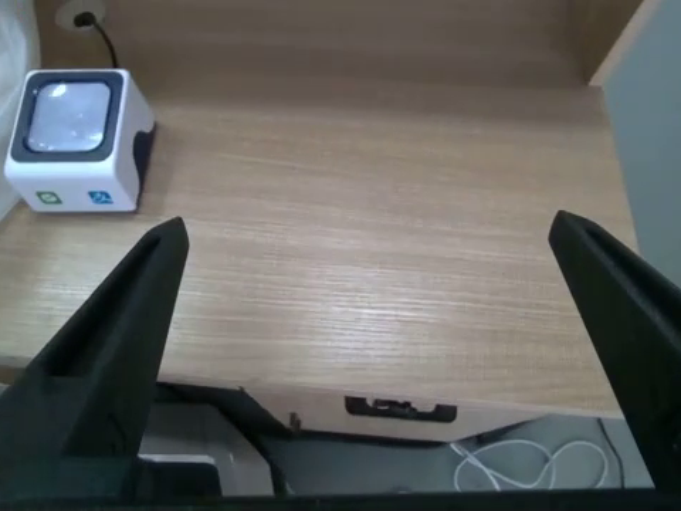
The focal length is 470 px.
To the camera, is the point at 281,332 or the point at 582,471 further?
the point at 582,471

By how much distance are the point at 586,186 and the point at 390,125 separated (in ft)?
0.620

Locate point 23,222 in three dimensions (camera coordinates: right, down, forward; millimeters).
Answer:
(-264, -28, 378)

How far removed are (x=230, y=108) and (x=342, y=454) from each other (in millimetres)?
751

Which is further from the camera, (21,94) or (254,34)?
(254,34)

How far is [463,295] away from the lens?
0.377 m

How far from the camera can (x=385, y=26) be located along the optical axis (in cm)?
48.6

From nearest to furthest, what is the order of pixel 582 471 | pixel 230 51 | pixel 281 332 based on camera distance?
pixel 281 332
pixel 230 51
pixel 582 471

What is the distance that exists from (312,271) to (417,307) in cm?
8.8

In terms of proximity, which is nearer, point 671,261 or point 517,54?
point 517,54

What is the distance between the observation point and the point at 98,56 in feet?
1.500

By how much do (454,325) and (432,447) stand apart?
2.258 feet

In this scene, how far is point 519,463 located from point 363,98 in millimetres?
816

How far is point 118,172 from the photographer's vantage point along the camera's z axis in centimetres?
35.8

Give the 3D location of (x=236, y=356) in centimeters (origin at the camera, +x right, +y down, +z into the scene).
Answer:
(-7.8, 7.5, 34.4)

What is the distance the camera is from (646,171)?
125.4 centimetres

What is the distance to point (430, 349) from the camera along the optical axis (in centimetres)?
35.7

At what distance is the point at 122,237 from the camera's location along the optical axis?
376 mm

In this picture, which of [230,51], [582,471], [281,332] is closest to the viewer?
[281,332]

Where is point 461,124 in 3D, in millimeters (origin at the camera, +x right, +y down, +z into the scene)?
(115, -125, 440)

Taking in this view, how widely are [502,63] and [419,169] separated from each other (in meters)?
0.160

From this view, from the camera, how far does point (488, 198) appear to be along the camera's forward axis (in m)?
0.414

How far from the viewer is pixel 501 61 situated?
471 mm
